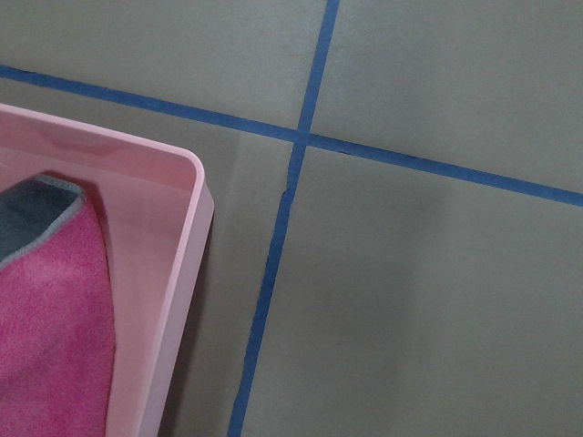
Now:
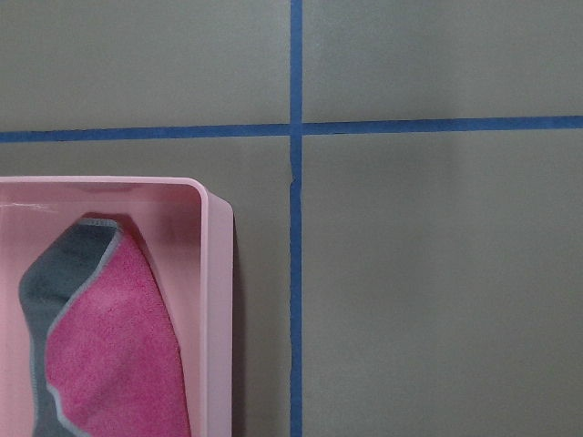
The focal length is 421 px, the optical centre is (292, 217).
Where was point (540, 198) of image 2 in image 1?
[528, 265]
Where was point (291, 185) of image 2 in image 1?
[283, 194]
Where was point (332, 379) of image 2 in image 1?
[280, 414]
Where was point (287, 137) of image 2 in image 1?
[290, 144]
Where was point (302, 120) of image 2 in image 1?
[310, 130]
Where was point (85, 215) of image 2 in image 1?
[45, 172]
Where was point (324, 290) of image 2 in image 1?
[293, 314]
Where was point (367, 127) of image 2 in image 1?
[374, 154]
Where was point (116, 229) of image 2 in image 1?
[77, 196]
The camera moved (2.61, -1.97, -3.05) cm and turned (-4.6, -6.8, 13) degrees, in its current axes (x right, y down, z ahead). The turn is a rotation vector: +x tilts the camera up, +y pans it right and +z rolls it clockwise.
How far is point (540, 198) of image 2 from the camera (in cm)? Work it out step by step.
Match in image 1: (528, 265)
Lens distortion: small
Corrected for the turn = (528, 265) rotated by (4.6, 6.8, -13) degrees = (599, 169)
Disparity in x = 599 - 540 = 59 px
Pixels from centre = 599 - 292 = 307 px
Depth = (focal length * move right - pixels from centre * move ahead) / disparity = (421 * 2.61 - 307 * (-3.05)) / 59 = (1098.81 - (-936.35)) / 59 = 2035.16 / 59 = 34.5 cm
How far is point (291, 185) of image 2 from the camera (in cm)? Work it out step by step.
Match in image 1: (283, 194)
Lens distortion: small
Corrected for the turn = (283, 194) rotated by (4.6, 6.8, -13) degrees = (324, 157)
Disparity in x = 324 - 291 = 33 px
Pixels from centre = 324 - 292 = 32 px
Depth = (focal length * move right - pixels from centre * move ahead) / disparity = (421 * 2.61 - 32 * (-3.05)) / 33 = (1098.81 - (-97.6)) / 33 = 1196.41 / 33 = 36.3 cm
